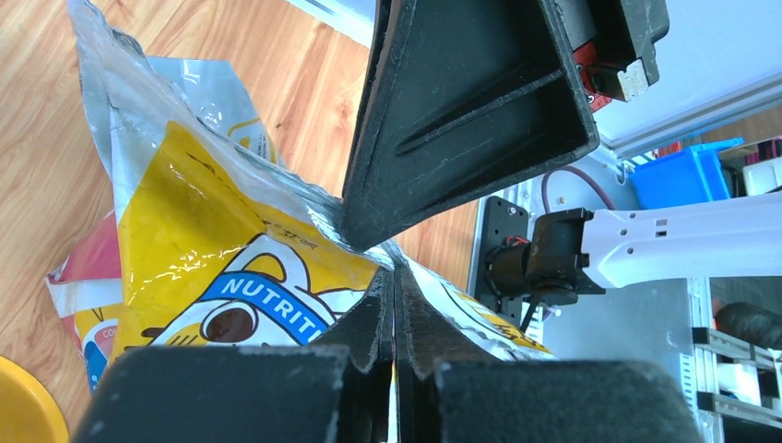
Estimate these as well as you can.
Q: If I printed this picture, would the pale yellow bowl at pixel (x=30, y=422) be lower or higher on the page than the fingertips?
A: The pale yellow bowl at pixel (x=30, y=422) is lower in the picture.
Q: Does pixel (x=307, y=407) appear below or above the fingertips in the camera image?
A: In the camera image, pixel (x=307, y=407) is below the fingertips.
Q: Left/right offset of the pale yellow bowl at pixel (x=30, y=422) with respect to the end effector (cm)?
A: It comes to 24.5 cm left.
